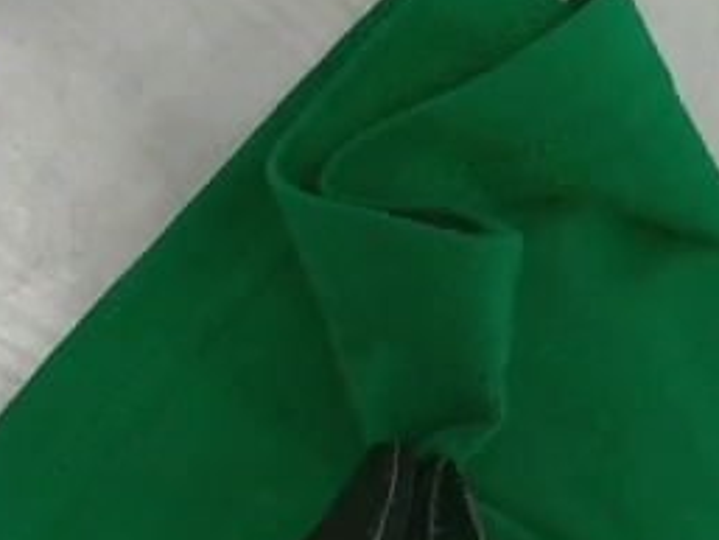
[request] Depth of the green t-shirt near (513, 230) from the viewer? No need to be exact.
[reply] 193 mm
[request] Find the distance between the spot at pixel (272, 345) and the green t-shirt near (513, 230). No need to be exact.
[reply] 47 mm
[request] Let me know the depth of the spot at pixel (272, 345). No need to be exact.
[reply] 196 mm
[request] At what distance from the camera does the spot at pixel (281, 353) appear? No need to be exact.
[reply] 196 mm
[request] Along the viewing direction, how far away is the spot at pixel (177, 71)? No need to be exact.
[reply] 189 mm
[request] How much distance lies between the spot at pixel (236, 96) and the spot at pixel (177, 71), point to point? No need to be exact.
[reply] 10 mm
